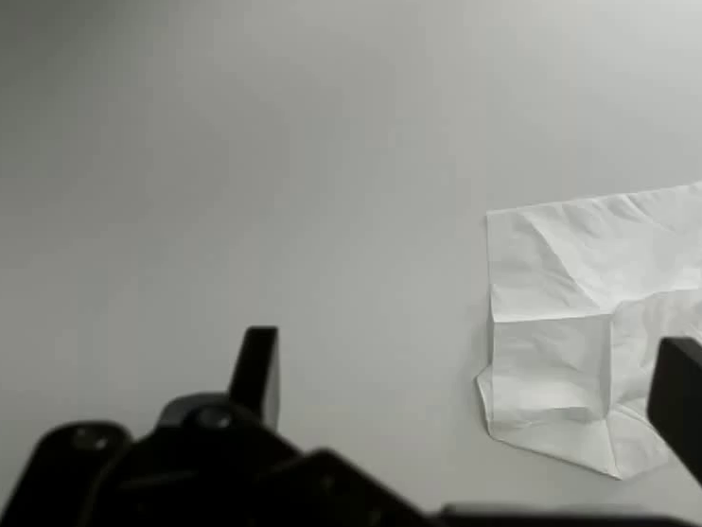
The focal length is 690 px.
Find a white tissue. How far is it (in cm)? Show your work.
Pixel: (614, 265)
Edges: (492, 316), (701, 330)
Span in the image = sqrt((701 - 492)^2 + (330 - 316)^2) = 209 px
Physical span ≈ 19.1 cm
Depth = focal length * physical span / span in the image = 690 * 19.1 / 209 = 63.1 cm
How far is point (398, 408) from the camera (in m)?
0.625
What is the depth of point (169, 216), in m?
0.553
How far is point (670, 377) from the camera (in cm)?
15.3
